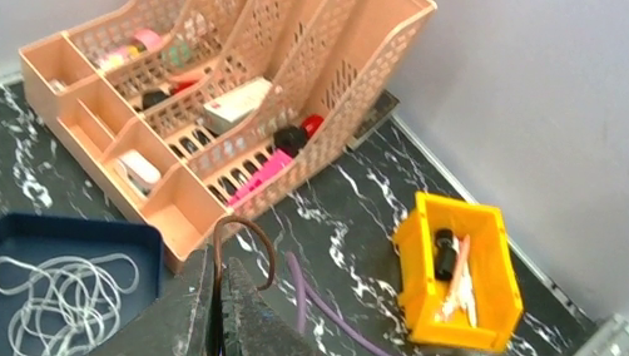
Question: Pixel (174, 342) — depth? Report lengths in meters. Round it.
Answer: The depth is 0.08 m.

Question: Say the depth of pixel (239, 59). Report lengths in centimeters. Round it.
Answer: It's about 72 cm away.

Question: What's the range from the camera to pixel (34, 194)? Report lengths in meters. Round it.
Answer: 0.61 m from the camera.

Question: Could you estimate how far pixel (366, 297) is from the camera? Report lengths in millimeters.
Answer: Somewhere near 703 mm.

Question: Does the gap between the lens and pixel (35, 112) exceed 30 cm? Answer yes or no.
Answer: yes

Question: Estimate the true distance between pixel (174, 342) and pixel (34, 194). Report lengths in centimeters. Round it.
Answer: Roughly 62 cm.

